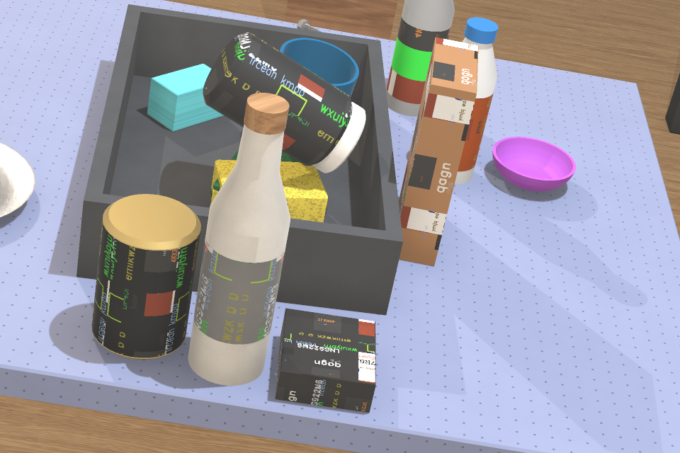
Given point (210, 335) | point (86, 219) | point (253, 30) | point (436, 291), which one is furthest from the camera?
point (253, 30)

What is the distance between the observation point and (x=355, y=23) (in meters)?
3.25

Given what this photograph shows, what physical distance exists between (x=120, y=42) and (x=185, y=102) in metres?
0.08

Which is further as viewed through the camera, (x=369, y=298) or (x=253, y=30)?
(x=253, y=30)

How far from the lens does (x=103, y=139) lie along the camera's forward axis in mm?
1276

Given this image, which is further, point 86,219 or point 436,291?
point 436,291

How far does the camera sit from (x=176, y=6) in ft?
5.58

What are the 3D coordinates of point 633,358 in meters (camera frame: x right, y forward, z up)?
(0.249, 1.266, -0.112)

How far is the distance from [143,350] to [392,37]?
2450mm

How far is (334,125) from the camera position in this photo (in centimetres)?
129.9

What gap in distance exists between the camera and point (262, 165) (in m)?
1.06

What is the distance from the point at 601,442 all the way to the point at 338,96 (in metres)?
0.38

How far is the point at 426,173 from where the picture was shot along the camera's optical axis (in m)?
1.28

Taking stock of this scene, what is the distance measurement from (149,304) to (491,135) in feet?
1.84

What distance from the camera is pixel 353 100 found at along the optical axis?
156.0 centimetres

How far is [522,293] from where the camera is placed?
1.32 metres

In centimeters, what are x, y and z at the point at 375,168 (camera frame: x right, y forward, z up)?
(3.2, 134.1, 5.3)
